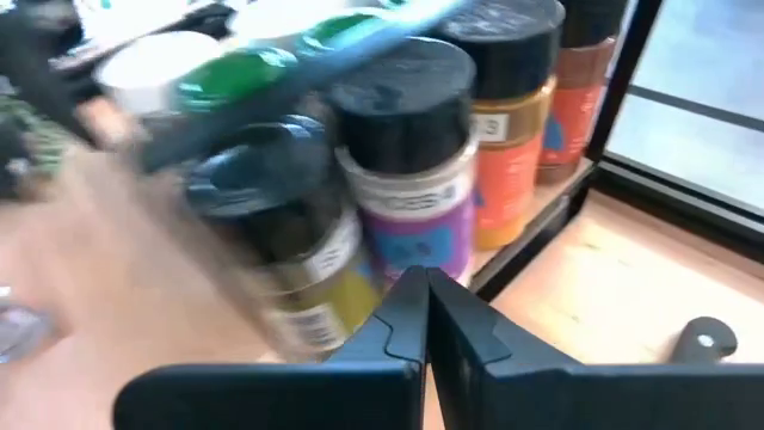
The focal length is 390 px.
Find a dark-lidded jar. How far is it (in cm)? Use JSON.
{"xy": [399, 103], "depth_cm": 10.6}
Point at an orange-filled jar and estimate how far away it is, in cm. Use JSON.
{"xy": [505, 31], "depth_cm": 12.6}
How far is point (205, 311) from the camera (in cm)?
25.5
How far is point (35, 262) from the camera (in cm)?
30.7
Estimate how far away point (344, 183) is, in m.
0.120
